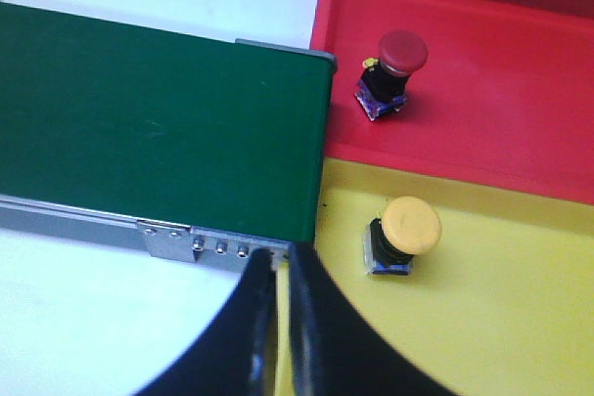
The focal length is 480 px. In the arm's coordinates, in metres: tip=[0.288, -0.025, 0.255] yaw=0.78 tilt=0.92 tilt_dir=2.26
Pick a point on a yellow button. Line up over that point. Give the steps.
Yellow button: at (410, 222)
Where the gripper would land: (252, 391)
Gap right in the image ~ 0.096 m
Gap up in the image ~ 0.089 m
Image right, in the arm's axes = (cos(yaw), sin(yaw)) = (cos(0.78), sin(0.78)) = (0.711, 0.703)
Image up, in the arm's axes = (-sin(yaw), cos(yaw)) = (-0.703, 0.711)
Move = gap right * image right + gap up * image up = 0.096 * (0.711, 0.703) + 0.089 * (-0.703, 0.711) = (0.006, 0.131) m
Target = tip + move = (0.288, -0.025) + (0.006, 0.131) = (0.294, 0.106) m
Length of the move = sqrt(0.006**2 + 0.131**2) = 0.131 m
Lined up before moving (within 0.02 m)? 0.131 >= 0.02, so no
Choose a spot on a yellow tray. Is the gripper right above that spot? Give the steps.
Yellow tray: at (490, 314)
Where the gripper would land: (252, 391)
Gap right in the image ~ 0.173 m
Gap up in the image ~ 0.050 m
Image right, in the arm's axes = (cos(yaw), sin(yaw)) = (cos(0.78), sin(0.78)) = (0.711, 0.703)
Image up, in the arm's axes = (-sin(yaw), cos(yaw)) = (-0.703, 0.711)
Move = gap right * image right + gap up * image up = 0.173 * (0.711, 0.703) + 0.050 * (-0.703, 0.711) = (0.088, 0.157) m
Target = tip + move = (0.288, -0.025) + (0.088, 0.157) = (0.376, 0.132) m
Length of the move = sqrt(0.088**2 + 0.157**2) = 0.180 m
Lined up (within 0.02 m)? 0.180 >= 0.02, so no
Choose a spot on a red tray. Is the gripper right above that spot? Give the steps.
Red tray: at (497, 113)
Where the gripper would land: (252, 391)
Gap right in the image ~ 0.218 m
Gap up in the image ~ 0.223 m
Image right, in the arm's axes = (cos(yaw), sin(yaw)) = (cos(0.78), sin(0.78)) = (0.711, 0.703)
Image up, in the arm's axes = (-sin(yaw), cos(yaw)) = (-0.703, 0.711)
Move = gap right * image right + gap up * image up = 0.218 * (0.711, 0.703) + 0.223 * (-0.703, 0.711) = (-0.002, 0.312) m
Target = tip + move = (0.288, -0.025) + (-0.002, 0.312) = (0.286, 0.287) m
Length of the move = sqrt((-0.002)**2 + 0.312**2) = 0.312 m
Lined up (within 0.02 m)? 0.312 >= 0.02, so no
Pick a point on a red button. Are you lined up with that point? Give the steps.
Red button: at (403, 51)
Where the gripper would land: (252, 391)
Gap right in the image ~ 0.108 m
Gap up in the image ~ 0.222 m
Image right, in the arm's axes = (cos(yaw), sin(yaw)) = (cos(0.78), sin(0.78)) = (0.711, 0.703)
Image up, in the arm's axes = (-sin(yaw), cos(yaw)) = (-0.703, 0.711)
Move = gap right * image right + gap up * image up = 0.108 * (0.711, 0.703) + 0.222 * (-0.703, 0.711) = (-0.079, 0.234) m
Target = tip + move = (0.288, -0.025) + (-0.079, 0.234) = (0.209, 0.209) m
Length of the move = sqrt((-0.079)**2 + 0.234**2) = 0.247 m
Lined up (within 0.02 m)? 0.247 >= 0.02, so no
